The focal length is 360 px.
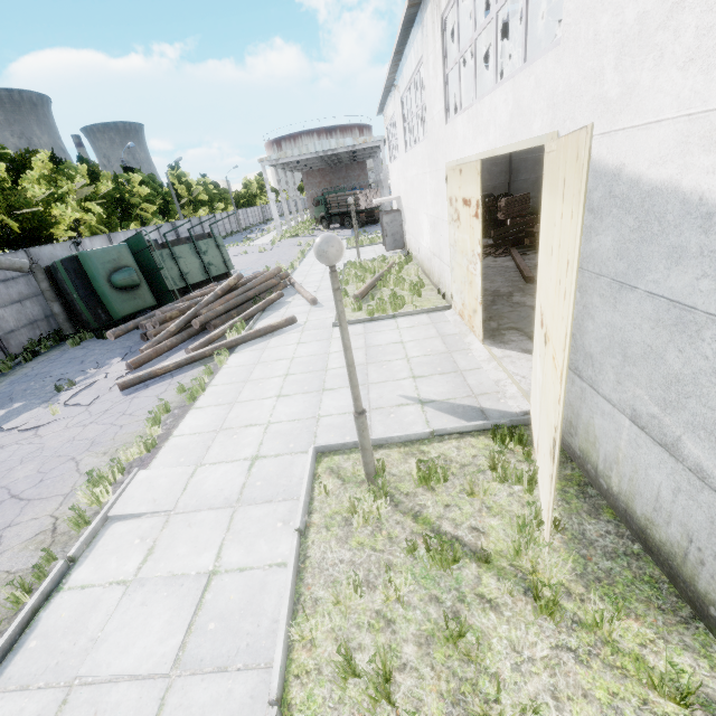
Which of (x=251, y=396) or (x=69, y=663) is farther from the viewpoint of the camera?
(x=251, y=396)

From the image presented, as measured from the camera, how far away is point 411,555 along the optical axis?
13.4 ft

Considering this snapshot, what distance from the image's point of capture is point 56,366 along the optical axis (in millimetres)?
12266

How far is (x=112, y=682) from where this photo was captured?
3412mm

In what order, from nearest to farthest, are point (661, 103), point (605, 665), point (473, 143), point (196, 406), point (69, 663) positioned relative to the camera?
point (661, 103) → point (605, 665) → point (69, 663) → point (473, 143) → point (196, 406)

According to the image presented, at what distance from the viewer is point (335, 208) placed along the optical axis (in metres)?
39.4

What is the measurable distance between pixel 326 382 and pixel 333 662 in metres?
5.51

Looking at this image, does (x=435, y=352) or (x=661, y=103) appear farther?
(x=435, y=352)

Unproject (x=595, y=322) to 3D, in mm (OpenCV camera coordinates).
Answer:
(2664, -395, 4012)

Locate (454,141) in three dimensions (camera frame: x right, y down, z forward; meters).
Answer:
(2.26, -5.06, 8.37)

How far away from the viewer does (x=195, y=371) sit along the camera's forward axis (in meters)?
9.91

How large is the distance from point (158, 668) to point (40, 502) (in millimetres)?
4218

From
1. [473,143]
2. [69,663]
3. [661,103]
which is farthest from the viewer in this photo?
[473,143]

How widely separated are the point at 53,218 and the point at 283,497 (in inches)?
875

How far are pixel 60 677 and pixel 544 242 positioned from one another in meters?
6.89

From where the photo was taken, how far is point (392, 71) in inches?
585

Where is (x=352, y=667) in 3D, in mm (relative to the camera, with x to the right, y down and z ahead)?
(-43, 2646, 3062)

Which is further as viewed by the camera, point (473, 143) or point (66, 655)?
point (473, 143)

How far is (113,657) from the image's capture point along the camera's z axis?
142 inches

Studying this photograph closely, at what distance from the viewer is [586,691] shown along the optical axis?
2836 millimetres

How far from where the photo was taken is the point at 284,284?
17.3 metres

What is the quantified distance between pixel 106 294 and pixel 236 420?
10.8 metres

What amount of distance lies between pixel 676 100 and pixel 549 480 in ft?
10.8
